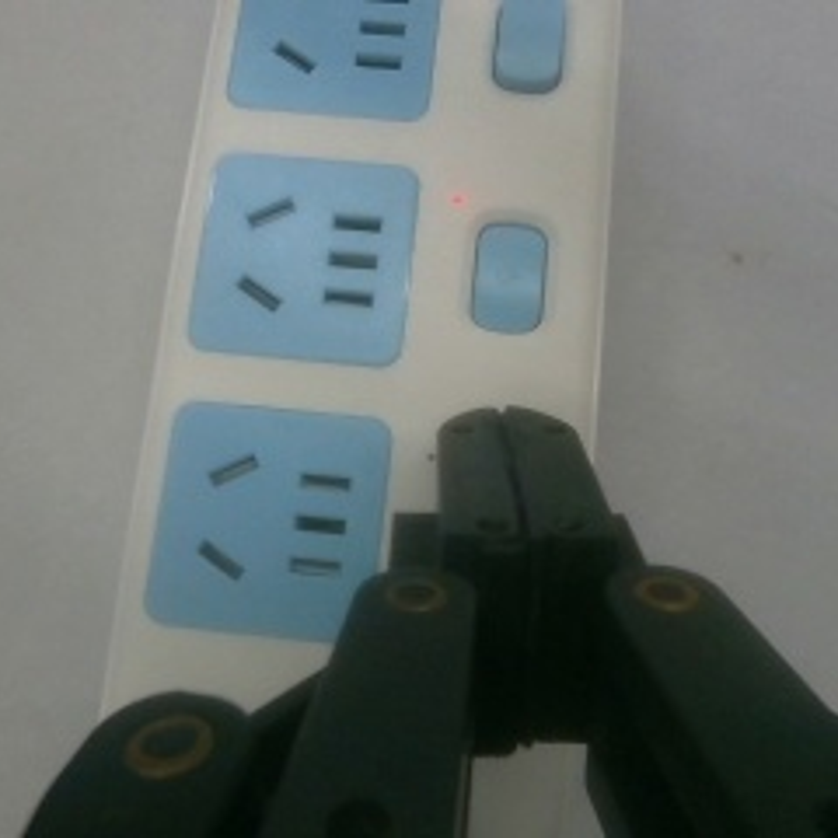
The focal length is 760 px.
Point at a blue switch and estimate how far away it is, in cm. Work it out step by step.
Location: (508, 274)
Endpoints: (509, 225), (509, 333)
Apparent span = 333 - 225 = 108 px
Actual span ≈ 1.8 cm
Depth = focal length × actual span / apparent span = 760 × 1.8 / 108 = 12.7 cm
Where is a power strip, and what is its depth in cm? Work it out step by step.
Location: (218, 277)
Endpoints: (162, 330), (595, 385)
Apparent span = √((595 - 162)² + (385 - 330)²) = 436 px
Actual span ≈ 6.9 cm
Depth = focal length × actual span / apparent span = 760 × 6.9 / 436 = 12.0 cm
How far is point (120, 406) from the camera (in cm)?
14.8
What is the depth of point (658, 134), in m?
0.16
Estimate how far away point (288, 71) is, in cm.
12.7
